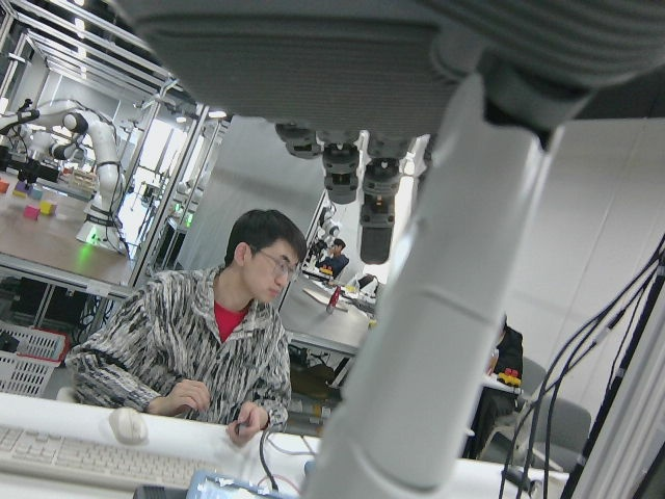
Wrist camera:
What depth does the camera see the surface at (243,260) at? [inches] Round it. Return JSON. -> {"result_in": 48}
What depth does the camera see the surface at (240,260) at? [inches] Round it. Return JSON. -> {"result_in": 48}
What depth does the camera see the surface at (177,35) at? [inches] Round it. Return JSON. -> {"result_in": 3}
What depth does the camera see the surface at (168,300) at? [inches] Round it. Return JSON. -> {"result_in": 46}
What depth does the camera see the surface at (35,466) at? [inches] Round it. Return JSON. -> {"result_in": 29}
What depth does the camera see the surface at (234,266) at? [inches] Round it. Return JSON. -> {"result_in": 49}
